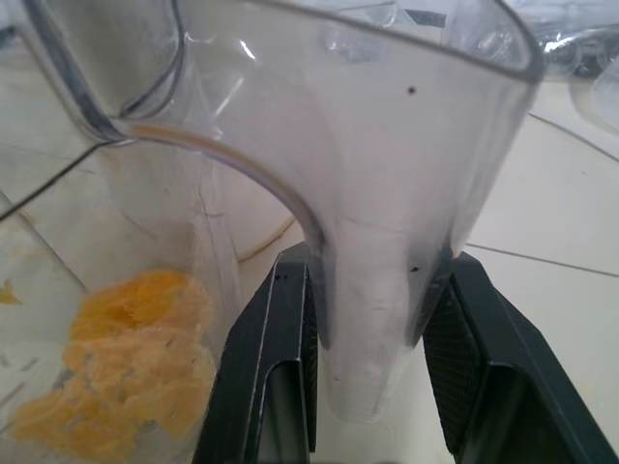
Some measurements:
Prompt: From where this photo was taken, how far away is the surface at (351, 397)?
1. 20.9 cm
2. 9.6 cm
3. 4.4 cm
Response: 2.

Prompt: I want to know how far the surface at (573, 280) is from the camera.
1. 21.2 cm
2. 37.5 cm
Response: 1.

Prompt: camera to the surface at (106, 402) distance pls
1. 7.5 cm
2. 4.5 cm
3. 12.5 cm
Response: 3.

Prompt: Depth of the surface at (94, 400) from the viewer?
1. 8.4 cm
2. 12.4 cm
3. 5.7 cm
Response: 2.

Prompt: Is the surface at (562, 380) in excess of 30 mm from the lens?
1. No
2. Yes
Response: 2.

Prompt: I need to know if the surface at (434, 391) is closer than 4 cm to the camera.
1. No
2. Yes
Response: 1.

